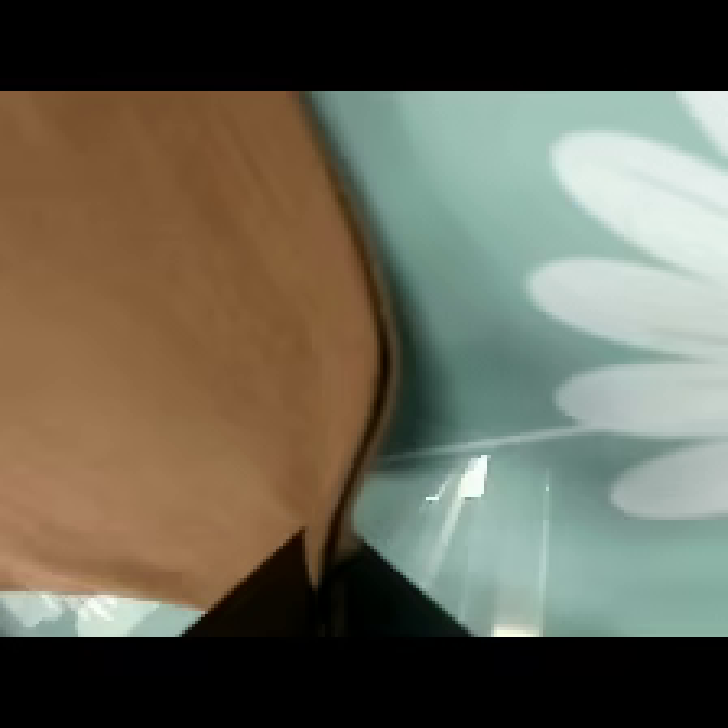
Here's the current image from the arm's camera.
- Looking at this photo, what's the depth of the spot at pixel x=567, y=537? In centimeters, please. Return JSON.
- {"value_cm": 16.8}
- what depth is the spot at pixel x=719, y=281 at
In centimeters, please. Return JSON.
- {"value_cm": 11.7}
- What distance separates the spot at pixel x=567, y=537 from the spot at pixel x=719, y=281? In centimeters, please. Return JSON.
- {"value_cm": 7.2}
- Let me know the depth of the spot at pixel x=284, y=229. In centimeters, please. Return JSON.
- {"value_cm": 15.2}
- How far into the scene is the spot at pixel x=290, y=229, counting from the camera? In centimeters, please. Return JSON.
- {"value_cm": 15.1}
- For the log: distance between the spot at pixel x=687, y=437 and the spot at pixel x=706, y=349? In centimeters, please. Return JSON.
- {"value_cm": 2.0}
- If you measured straight from the spot at pixel x=632, y=359 to the spot at pixel x=284, y=229 with a ruler, what would you get? In centimeters, please. Return JSON.
- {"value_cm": 7.1}
- In this photo, does the spot at pixel x=632, y=359 lie less than 9 cm from the point the shot was taken from? Return JSON.
- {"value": false}
